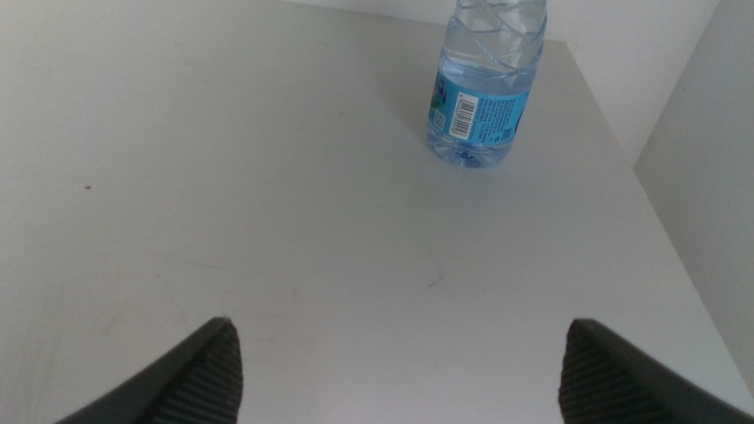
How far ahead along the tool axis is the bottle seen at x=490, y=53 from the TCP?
0.252 m
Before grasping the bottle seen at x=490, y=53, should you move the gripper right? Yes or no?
Yes
